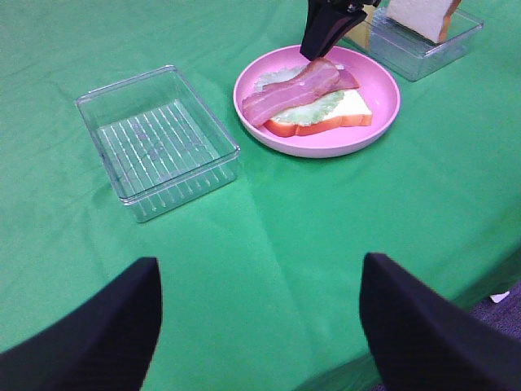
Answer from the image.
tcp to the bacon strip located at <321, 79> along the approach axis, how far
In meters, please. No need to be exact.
0.43 meters
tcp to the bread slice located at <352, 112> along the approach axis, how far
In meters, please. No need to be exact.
0.39 meters
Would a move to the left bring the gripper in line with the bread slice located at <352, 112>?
nope
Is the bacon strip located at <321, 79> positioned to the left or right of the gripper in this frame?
right
